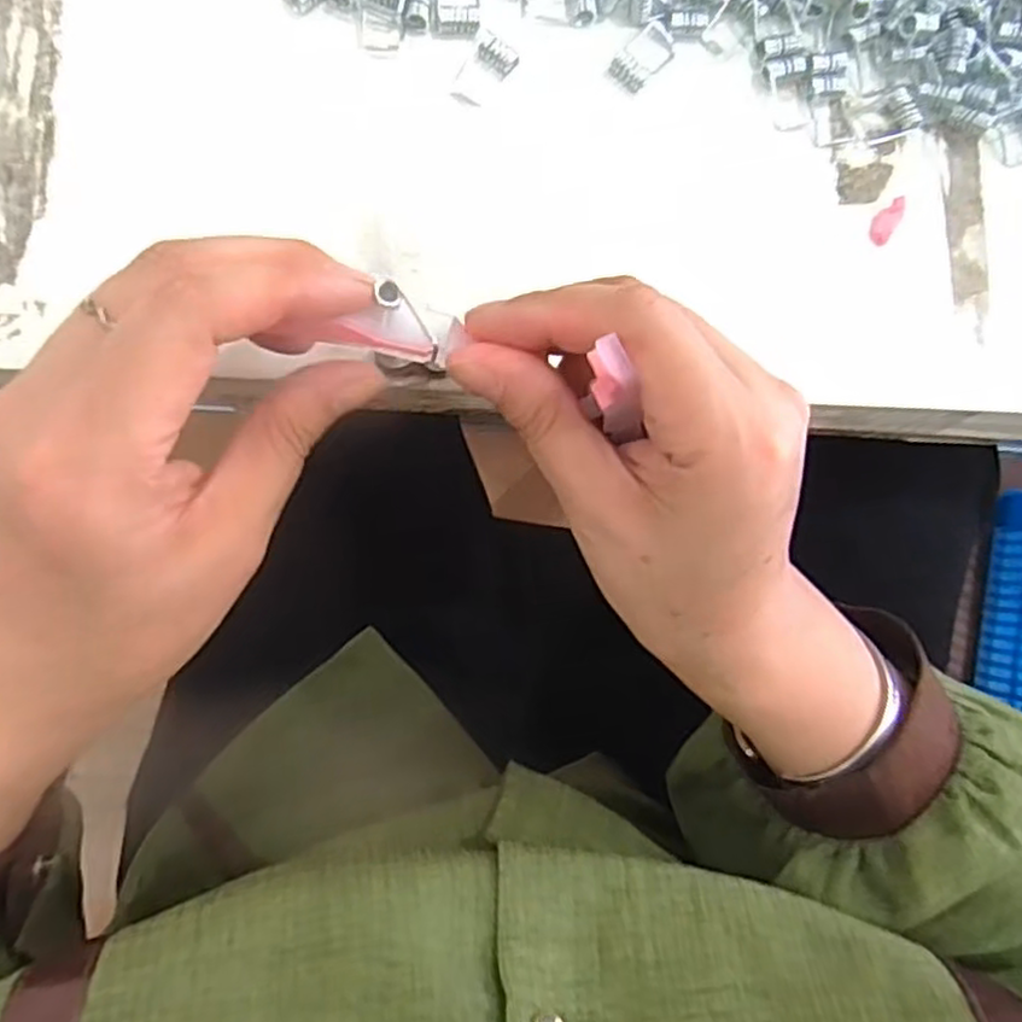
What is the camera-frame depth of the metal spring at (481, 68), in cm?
25.8
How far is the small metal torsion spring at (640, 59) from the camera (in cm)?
26.5
